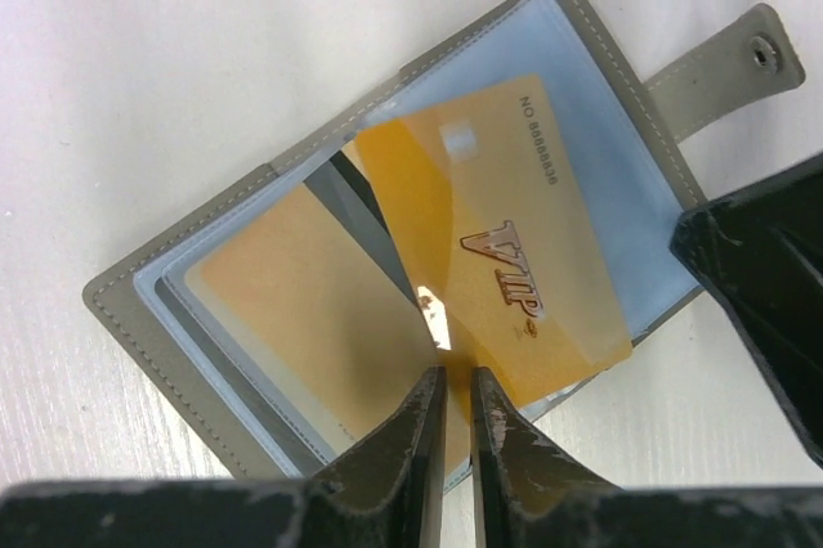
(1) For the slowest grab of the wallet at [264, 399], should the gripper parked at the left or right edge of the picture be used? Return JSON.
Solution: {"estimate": "right"}
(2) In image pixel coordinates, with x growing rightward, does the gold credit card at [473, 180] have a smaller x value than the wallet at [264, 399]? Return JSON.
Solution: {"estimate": "no"}
